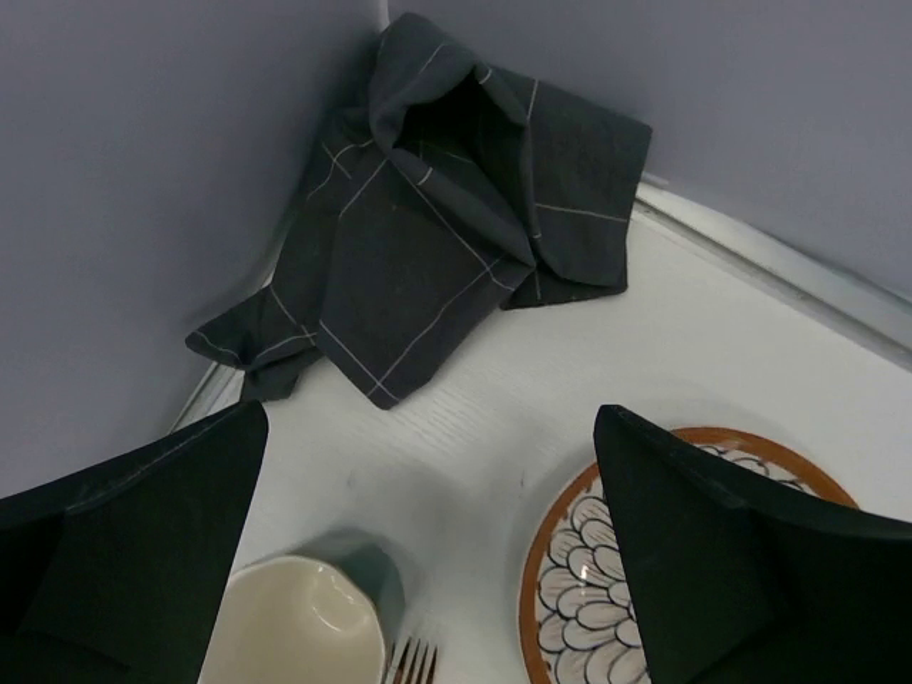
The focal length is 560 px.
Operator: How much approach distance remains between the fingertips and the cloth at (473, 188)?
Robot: 17 centimetres forward.
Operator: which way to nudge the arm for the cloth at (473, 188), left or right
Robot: It's right for the cloth at (473, 188).
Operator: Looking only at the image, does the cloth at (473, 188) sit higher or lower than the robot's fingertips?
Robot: The cloth at (473, 188) is higher in the image.
